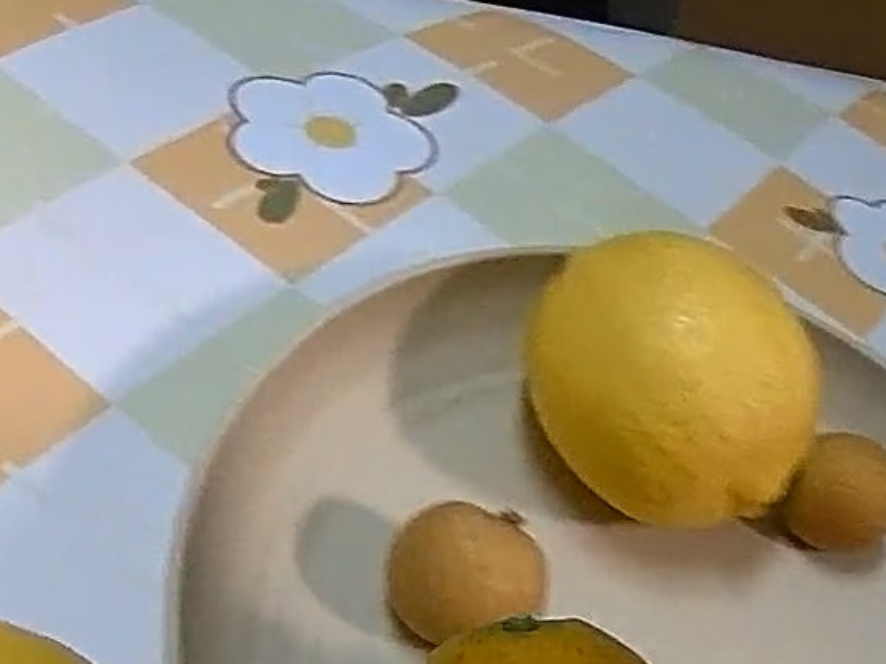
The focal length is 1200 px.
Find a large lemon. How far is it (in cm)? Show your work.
Location: (674, 374)
Edge pixels: (539, 300), (801, 458)
Size in pixels = sqrt((801 - 539)^2 + (458 - 300)^2) = 306 px
True size ≈ 5.9 cm
Depth = focal length * true size / size in pixels = 1200 * 5.9 / 306 = 23.1 cm
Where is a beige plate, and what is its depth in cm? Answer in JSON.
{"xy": [398, 409], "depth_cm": 24.0}
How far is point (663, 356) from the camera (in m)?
0.217
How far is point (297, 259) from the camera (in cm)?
27.3
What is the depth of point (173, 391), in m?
0.238
